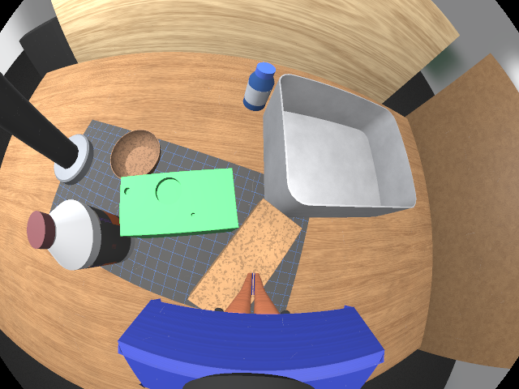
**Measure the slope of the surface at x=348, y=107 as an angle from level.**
90°

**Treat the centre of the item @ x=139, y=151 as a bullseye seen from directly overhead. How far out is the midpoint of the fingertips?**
21 centimeters

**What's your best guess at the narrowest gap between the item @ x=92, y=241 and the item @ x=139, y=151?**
5 centimeters

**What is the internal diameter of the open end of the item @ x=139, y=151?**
8 centimeters

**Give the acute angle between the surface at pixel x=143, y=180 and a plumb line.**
90°

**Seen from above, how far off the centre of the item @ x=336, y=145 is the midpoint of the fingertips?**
24 centimeters

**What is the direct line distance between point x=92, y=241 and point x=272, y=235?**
21 centimeters

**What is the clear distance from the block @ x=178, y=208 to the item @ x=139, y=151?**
1 centimeter

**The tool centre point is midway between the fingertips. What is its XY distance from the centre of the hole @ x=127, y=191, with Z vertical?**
15 centimeters

